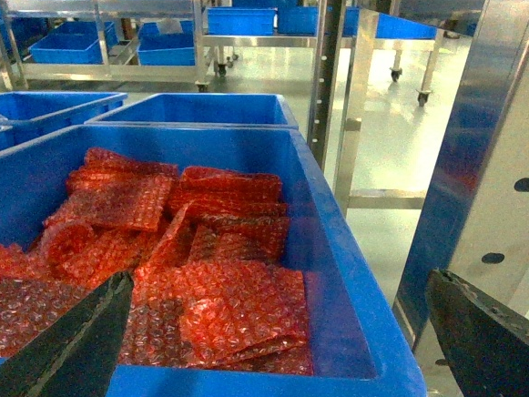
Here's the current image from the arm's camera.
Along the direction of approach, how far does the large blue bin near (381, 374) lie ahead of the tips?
0.006 metres

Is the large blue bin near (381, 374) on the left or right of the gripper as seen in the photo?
right

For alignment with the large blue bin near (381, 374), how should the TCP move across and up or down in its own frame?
right: 0.040 metres, down: 0.046 metres

